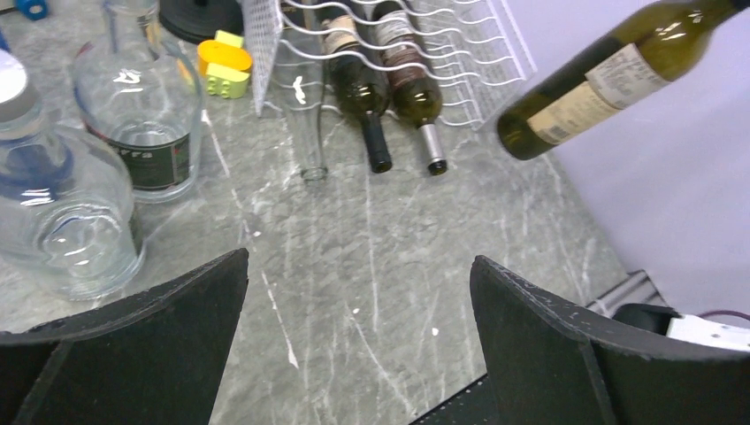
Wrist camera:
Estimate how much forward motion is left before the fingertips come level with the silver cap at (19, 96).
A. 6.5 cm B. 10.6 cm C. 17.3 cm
A
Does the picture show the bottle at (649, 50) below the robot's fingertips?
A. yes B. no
B
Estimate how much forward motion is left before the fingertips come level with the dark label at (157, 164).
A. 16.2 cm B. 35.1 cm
A
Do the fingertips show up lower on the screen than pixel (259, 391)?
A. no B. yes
A
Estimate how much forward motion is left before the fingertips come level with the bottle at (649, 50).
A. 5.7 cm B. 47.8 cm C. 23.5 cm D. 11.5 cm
C
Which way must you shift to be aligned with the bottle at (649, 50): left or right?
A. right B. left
A
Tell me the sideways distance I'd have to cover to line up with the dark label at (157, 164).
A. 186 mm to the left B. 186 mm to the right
A
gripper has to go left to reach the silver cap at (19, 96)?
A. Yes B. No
A
